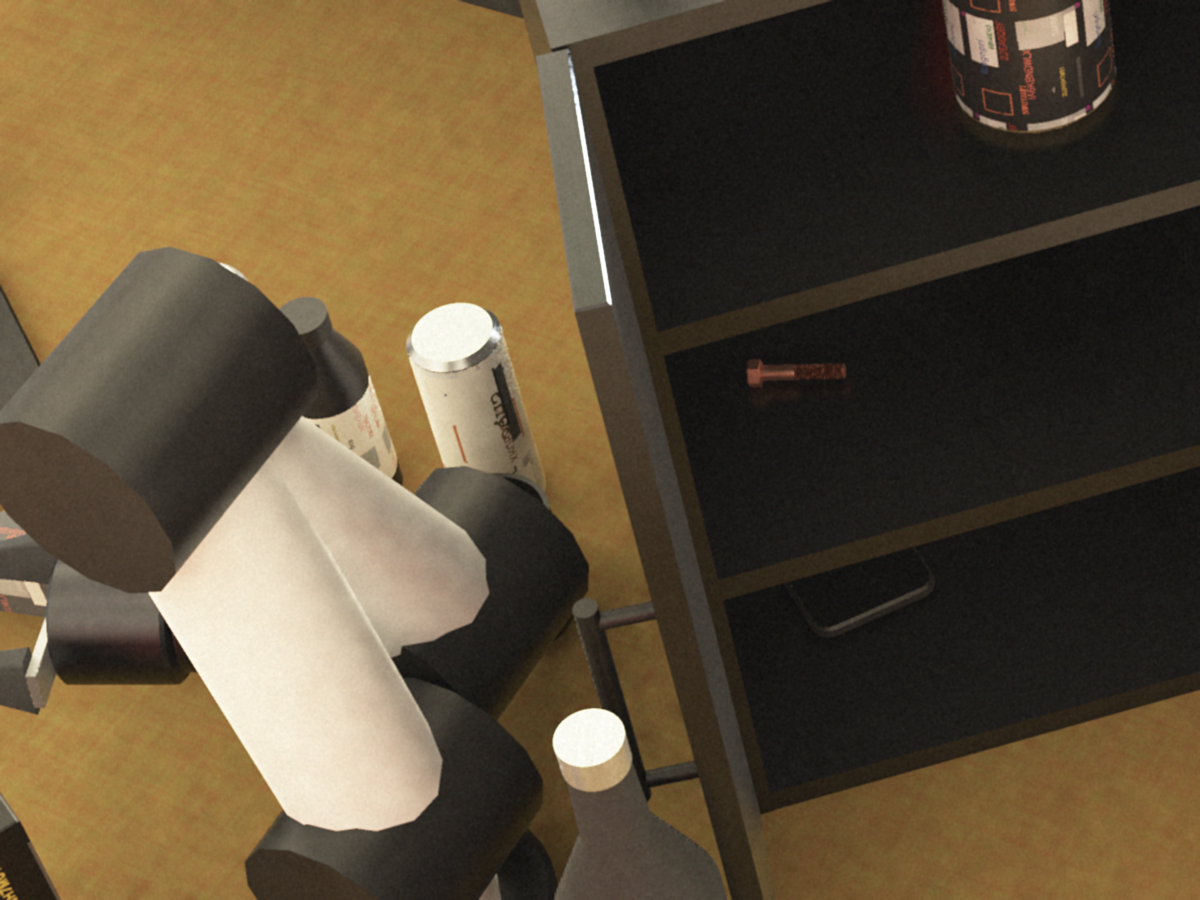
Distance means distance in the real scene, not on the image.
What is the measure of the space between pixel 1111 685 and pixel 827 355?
228 mm

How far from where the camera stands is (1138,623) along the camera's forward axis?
1.690 m

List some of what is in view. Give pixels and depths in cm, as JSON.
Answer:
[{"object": "can", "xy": [472, 392], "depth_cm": 176.4}]

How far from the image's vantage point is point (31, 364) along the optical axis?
1.999 m

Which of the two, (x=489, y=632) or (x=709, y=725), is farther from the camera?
(x=489, y=632)

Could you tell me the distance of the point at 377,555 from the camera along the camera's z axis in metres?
1.516

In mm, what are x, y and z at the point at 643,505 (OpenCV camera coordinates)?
(17, 22, 1272)

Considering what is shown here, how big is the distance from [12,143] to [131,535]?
85.9cm

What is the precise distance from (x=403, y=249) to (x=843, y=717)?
1.640ft

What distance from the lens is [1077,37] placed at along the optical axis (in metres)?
1.429

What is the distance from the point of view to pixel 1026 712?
5.459 ft

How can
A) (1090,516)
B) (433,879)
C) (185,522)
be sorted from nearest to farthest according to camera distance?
(185,522), (433,879), (1090,516)

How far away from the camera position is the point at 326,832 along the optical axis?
152.5cm

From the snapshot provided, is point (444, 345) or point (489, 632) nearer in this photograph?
point (489, 632)

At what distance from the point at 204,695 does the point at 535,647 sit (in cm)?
25.2

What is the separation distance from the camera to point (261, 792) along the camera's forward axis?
1742mm

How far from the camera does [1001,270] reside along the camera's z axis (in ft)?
5.414

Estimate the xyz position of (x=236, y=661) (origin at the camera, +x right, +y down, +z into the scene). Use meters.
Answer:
(-0.164, 0.095, 1.454)
